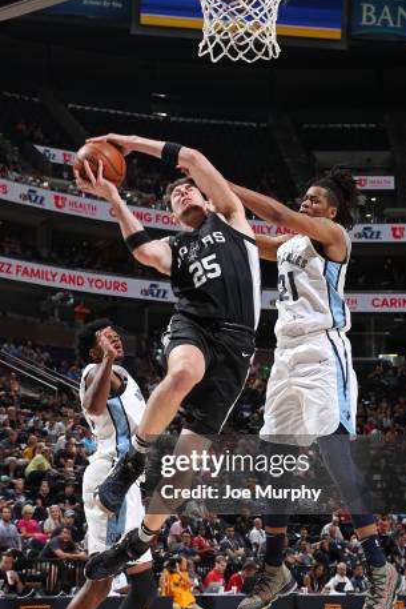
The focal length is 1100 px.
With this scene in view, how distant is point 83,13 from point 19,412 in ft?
40.1

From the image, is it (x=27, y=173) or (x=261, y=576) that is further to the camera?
(x=27, y=173)

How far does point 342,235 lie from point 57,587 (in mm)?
10666

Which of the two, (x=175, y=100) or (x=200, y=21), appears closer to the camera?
(x=200, y=21)

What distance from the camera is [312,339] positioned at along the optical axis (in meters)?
5.83

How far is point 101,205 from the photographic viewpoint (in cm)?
3230

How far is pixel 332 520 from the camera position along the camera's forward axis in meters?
19.6

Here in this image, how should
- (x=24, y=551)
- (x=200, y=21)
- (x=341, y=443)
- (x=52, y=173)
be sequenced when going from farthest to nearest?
(x=52, y=173) > (x=200, y=21) > (x=24, y=551) > (x=341, y=443)

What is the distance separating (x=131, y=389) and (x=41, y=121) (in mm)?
29846

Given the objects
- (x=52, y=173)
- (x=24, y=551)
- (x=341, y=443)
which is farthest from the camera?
(x=52, y=173)

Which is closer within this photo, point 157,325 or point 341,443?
point 341,443

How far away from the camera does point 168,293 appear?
33.5 m

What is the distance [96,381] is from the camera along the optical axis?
6878 mm

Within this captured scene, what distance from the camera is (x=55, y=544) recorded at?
47.0 ft

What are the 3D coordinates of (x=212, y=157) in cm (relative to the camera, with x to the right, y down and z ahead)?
(32, -502, 3792)

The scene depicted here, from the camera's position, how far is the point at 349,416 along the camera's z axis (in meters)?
5.70

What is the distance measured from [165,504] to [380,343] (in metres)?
32.4

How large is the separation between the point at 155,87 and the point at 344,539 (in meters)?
23.0

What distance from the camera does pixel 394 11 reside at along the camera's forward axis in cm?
2961

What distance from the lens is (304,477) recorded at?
6038 mm

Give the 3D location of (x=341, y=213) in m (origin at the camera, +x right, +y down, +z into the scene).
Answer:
(0.75, -0.49, 6.02)

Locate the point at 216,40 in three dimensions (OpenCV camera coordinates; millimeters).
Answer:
(130, -2570, 10826)

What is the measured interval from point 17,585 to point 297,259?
32.3ft
